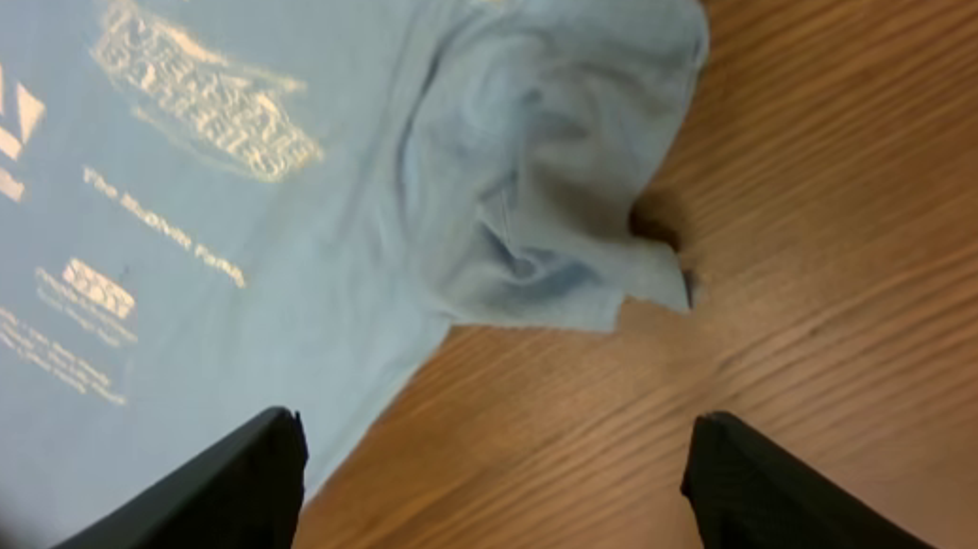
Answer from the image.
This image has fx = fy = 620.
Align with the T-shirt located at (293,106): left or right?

left

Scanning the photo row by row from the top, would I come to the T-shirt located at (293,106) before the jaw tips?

yes

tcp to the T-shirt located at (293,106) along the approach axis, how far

approx. 0.210 m

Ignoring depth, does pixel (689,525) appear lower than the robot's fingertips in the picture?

yes

